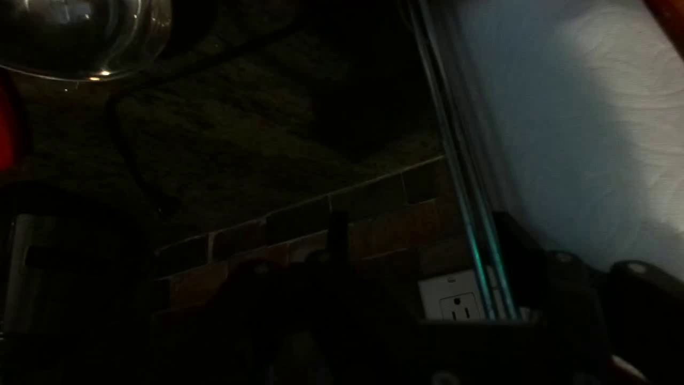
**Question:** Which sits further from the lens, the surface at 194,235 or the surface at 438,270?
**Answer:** surface at 194,235

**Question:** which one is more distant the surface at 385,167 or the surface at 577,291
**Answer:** surface at 385,167

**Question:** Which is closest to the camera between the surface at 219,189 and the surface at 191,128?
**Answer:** surface at 191,128

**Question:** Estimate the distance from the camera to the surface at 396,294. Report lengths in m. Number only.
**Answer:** 0.42

